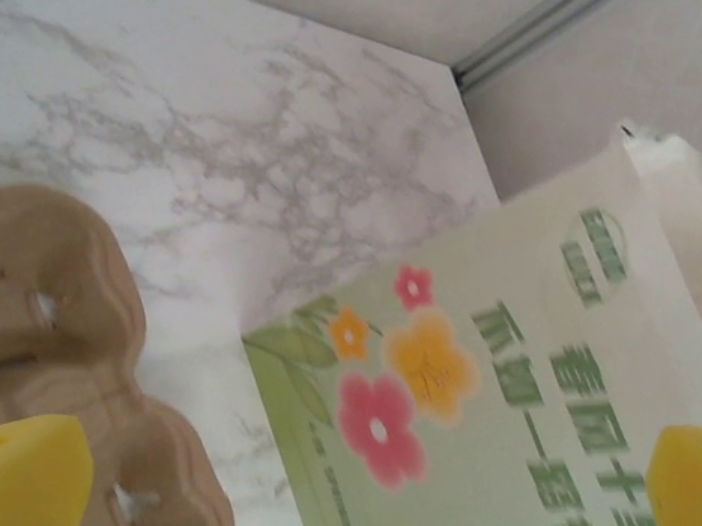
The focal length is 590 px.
Is the surface at (293, 411) out past 20 cm from the camera? True or false? Answer: True.
am i right that the surface at (54, 334) is further from camera than the surface at (587, 74)
True or false? Answer: False.
For this photo, is the surface at (155, 220) or the surface at (641, 38) closer to the camera? Answer: The surface at (155, 220).
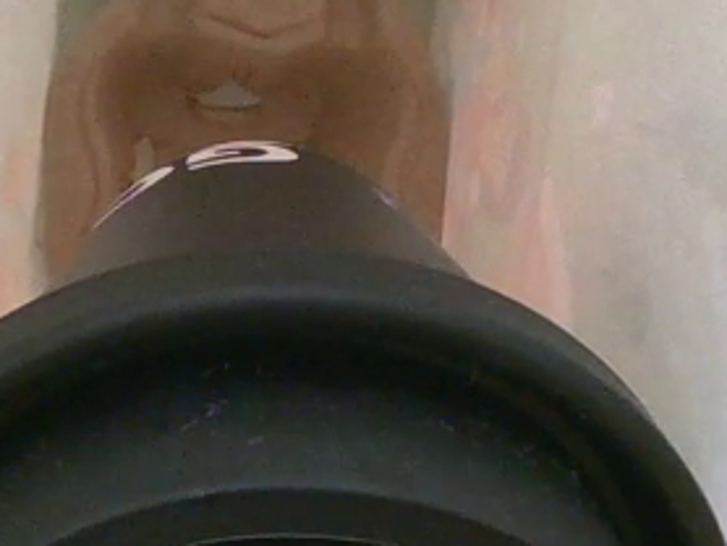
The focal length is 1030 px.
Is the surface at (503, 513) out past 10 cm from the camera? True or false? Answer: False.
For this photo, is the surface at (171, 236) or the surface at (95, 283) closer to the camera? Answer: The surface at (95, 283).
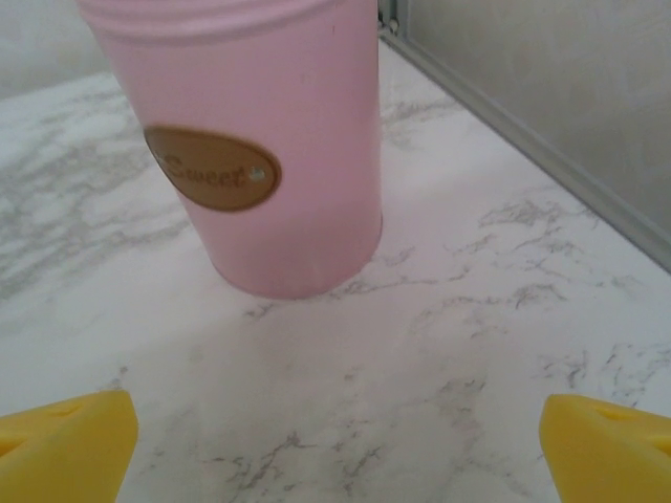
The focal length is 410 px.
Is the surface at (495, 389) out past 30 cm from the camera? True or false? Answer: False.
For this photo, is the surface at (372, 274) or the surface at (182, 447) closer to the camera? Answer: The surface at (182, 447).
